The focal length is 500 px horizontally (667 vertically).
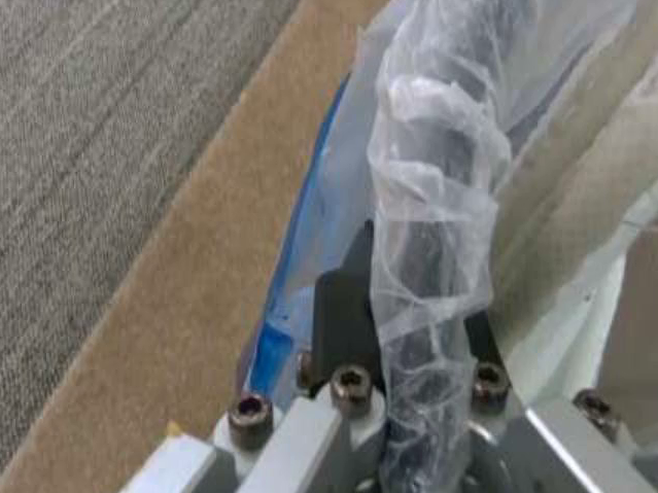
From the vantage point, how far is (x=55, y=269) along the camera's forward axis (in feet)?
1.422

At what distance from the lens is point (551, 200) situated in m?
0.144

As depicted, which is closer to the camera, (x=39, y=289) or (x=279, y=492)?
(x=279, y=492)

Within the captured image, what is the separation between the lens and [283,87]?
0.554m

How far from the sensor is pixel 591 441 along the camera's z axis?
77mm

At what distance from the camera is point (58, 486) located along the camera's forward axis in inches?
14.27

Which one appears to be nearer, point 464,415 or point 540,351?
point 464,415

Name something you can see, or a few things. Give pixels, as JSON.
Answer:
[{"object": "crinkled bag", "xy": [433, 202]}]

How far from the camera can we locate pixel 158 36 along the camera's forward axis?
559 mm

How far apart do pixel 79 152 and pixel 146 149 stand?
0.061 meters

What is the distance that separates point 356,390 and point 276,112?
1.512 feet

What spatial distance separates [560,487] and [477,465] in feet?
0.081

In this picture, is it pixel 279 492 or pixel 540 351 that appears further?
pixel 540 351

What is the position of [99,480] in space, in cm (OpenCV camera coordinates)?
(-16.9, 13.0, 36.9)

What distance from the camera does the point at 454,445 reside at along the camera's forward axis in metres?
0.098

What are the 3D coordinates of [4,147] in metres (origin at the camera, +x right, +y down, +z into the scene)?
(-0.301, -0.069, 0.472)

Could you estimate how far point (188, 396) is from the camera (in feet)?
1.325

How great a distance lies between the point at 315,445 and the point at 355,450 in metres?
0.015
